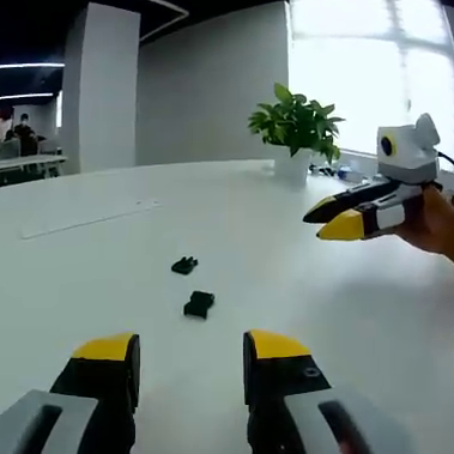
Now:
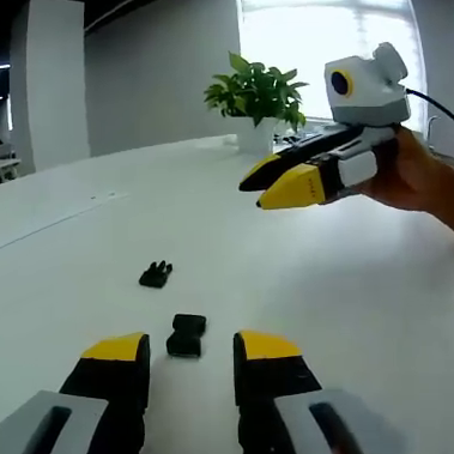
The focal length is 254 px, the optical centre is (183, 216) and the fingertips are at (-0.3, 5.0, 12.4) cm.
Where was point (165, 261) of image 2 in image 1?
[193, 257]
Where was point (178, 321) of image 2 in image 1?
[195, 296]
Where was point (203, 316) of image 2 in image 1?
[212, 295]
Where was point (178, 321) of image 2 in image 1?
[195, 296]
